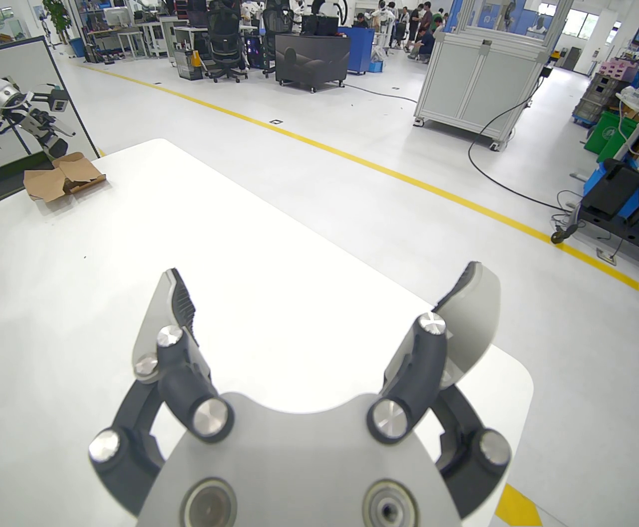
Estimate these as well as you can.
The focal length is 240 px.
Which is closest to the camera between the spot at pixel column 391, row 161 and the spot at pixel column 409, row 372?
1: the spot at pixel column 409, row 372
2: the spot at pixel column 391, row 161
Answer:
1: the spot at pixel column 409, row 372
Which is closest to the camera between the spot at pixel column 196, row 316 and the spot at pixel column 232, row 213?
1: the spot at pixel column 196, row 316
2: the spot at pixel column 232, row 213
Answer:
1: the spot at pixel column 196, row 316
Which is closest to the camera between the spot at pixel column 170, row 186 and the spot at pixel column 450, row 116?
1: the spot at pixel column 170, row 186
2: the spot at pixel column 450, row 116
Answer:
1: the spot at pixel column 170, row 186
